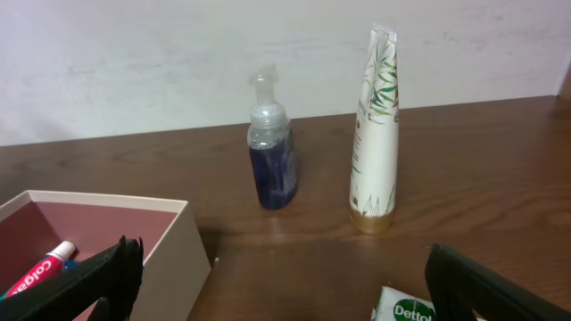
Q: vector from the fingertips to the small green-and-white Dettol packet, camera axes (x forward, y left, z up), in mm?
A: (122, -90, -77)
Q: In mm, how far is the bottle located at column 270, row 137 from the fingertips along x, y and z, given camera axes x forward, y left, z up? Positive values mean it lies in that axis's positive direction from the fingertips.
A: (231, 13, 59)
